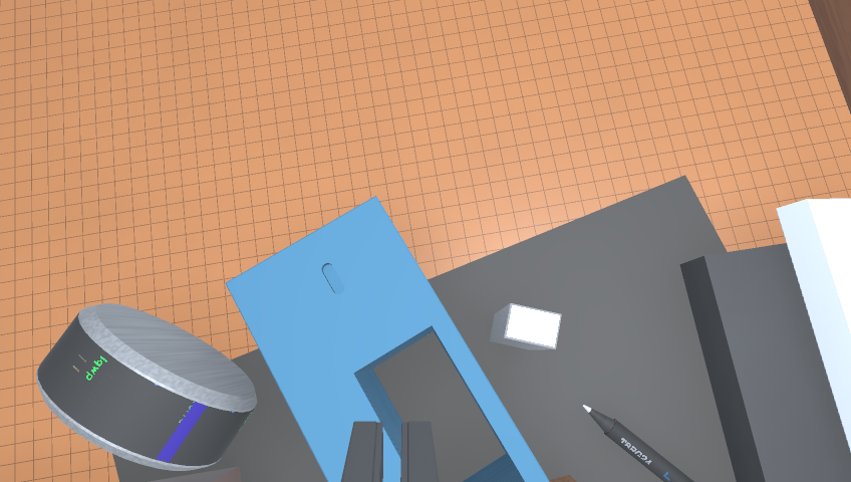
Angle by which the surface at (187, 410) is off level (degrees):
45°
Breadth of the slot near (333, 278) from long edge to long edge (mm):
5 mm
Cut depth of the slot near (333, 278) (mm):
3 mm
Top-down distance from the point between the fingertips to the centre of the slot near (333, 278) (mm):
65 mm
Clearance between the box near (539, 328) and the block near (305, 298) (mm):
14 mm
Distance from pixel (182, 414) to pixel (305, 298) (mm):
63 mm
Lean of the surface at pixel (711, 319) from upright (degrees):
0°
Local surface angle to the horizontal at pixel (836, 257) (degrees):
27°
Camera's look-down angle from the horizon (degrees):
78°
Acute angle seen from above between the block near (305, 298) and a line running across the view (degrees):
59°
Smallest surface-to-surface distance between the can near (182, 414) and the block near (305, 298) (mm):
19 mm
